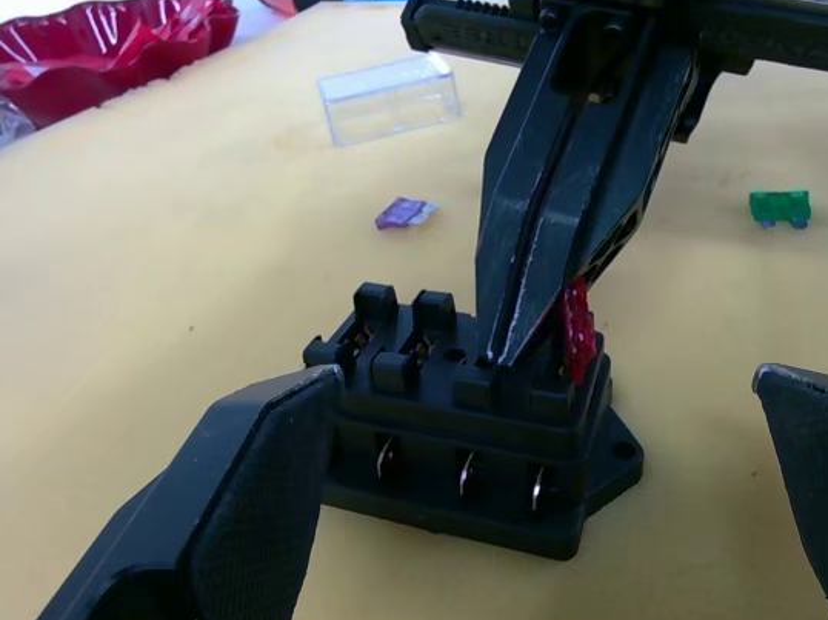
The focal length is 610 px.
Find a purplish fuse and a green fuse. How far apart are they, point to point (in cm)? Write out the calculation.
Purplish fuse: at (402, 211), depth ≈ 23.9 cm
Green fuse: at (779, 208), depth ≈ 20.6 cm
Difference across the image ≈ 13.4 cm
Depth difference = 23.9 - 20.6 = 3.3 cm
Straight-line distance = √(difference across the image² + depth difference²) = √(13.4² + 3.3²) = 13.8 cm
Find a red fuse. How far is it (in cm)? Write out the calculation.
Position in the image: (579, 331)
Edge pixels: (576, 279), (581, 383)
Size in the image = √((581 - 576)² + (383 - 279)²) = 104 px
Actual size ≈ 2.1 cm
Distance from the camera = focal length × actual size / size in the image = 610 × 2.1 / 104 = 12.3 cm
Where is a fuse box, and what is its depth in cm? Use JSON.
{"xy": [470, 428], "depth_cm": 12.2}
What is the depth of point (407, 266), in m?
0.213
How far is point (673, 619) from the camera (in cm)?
11.0
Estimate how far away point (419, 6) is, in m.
0.154
